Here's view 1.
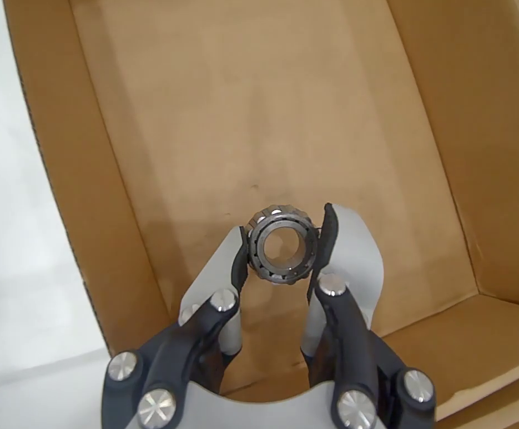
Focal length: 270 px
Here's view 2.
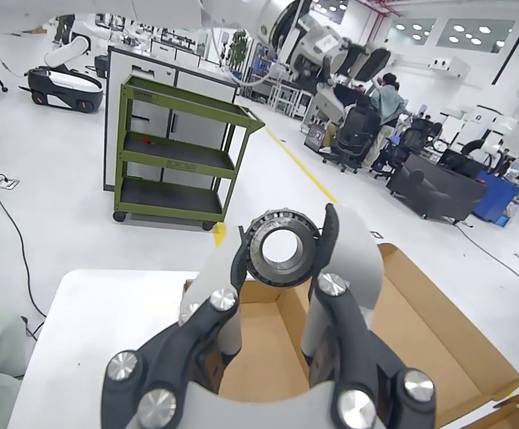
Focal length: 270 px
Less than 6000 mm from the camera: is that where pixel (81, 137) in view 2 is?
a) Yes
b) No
a
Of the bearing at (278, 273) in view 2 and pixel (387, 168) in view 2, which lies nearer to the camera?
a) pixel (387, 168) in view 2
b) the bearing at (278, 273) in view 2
b
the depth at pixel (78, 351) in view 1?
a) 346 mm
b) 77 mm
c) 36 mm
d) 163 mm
d
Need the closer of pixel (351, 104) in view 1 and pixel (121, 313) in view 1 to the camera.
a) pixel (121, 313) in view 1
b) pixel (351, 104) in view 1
a
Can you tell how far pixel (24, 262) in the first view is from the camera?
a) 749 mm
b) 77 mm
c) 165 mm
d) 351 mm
c
